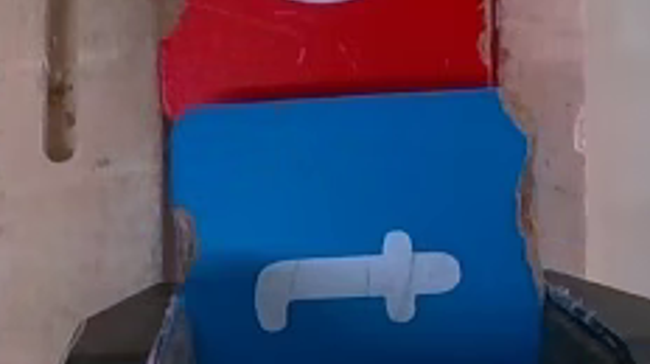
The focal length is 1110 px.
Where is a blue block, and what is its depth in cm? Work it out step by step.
Pixel: (365, 301)
Endpoints: (186, 291), (530, 270)
Size in the image = sqrt((530 - 186)^2 + (291 - 270)^2) = 345 px
Actual size: about 2.8 cm
Distance from the camera = focal length * actual size / size in the image = 1110 * 2.8 / 345 = 9.0 cm
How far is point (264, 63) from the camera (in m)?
0.100
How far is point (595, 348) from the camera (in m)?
0.080
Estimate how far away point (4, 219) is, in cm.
10.5
